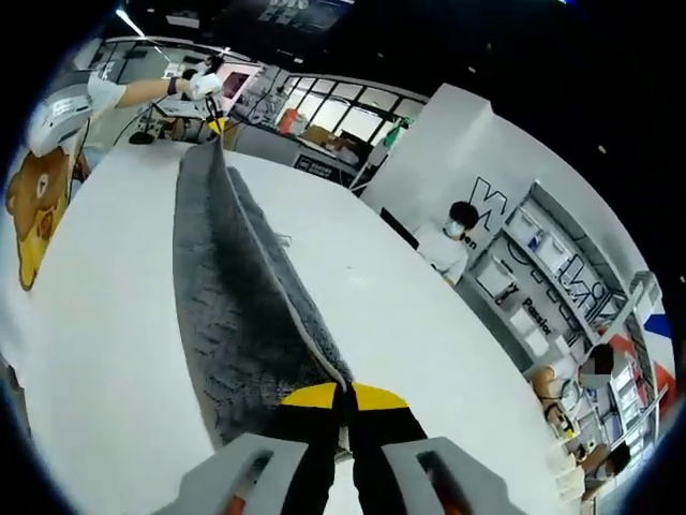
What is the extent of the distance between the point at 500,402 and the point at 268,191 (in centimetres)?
87.5

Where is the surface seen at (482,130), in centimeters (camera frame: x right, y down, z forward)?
(163.6, -171.6, 188.9)

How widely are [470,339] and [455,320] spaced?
8.0 cm

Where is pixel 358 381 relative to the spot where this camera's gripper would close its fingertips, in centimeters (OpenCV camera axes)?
(0.8, 8.8, 15.4)

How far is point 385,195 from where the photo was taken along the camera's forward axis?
2.651 metres

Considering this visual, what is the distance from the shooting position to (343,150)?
263.8 centimetres

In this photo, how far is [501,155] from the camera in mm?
1826

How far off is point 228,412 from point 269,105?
15.644ft

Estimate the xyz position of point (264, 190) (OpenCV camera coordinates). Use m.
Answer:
(-0.236, -0.249, 0.600)

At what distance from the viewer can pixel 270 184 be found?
66.8cm

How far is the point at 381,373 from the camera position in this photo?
1.029 feet

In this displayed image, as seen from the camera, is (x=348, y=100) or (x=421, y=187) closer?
(x=421, y=187)

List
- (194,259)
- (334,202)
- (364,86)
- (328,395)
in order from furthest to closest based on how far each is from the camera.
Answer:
(364,86), (334,202), (194,259), (328,395)

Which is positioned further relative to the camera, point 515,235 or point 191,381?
point 515,235

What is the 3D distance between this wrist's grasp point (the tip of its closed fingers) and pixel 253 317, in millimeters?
152

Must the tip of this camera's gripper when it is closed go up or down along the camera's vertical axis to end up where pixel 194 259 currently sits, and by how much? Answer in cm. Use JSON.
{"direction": "up", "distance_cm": 7.7}

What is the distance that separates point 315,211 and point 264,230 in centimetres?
29.8

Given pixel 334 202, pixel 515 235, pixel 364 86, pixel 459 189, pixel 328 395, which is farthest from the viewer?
pixel 364 86

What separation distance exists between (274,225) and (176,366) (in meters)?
0.373

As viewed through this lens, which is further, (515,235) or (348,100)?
(348,100)

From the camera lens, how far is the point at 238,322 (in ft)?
0.729

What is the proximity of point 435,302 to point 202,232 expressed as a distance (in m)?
0.632

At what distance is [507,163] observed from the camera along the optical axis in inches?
70.85

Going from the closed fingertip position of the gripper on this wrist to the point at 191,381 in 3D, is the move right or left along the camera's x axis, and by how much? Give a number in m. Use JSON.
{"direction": "left", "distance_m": 0.159}

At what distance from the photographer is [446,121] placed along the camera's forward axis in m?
2.086

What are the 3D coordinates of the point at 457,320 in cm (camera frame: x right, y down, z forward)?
(36.0, 14.4, 65.0)

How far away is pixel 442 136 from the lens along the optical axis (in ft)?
7.095
